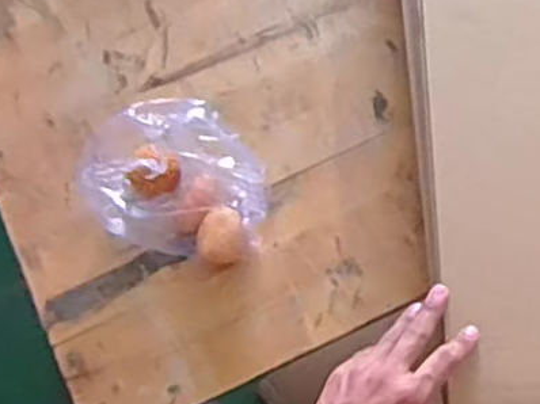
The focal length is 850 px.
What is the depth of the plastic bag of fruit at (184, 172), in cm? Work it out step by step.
Endpoints: (78, 182), (266, 182)
Real span ≈ 16.3 cm
Span in the image = 266 - 78 = 188 px
Distance from the camera = focal length · real span / span in the image = 850 · 16.3 / 188 = 73.7 cm
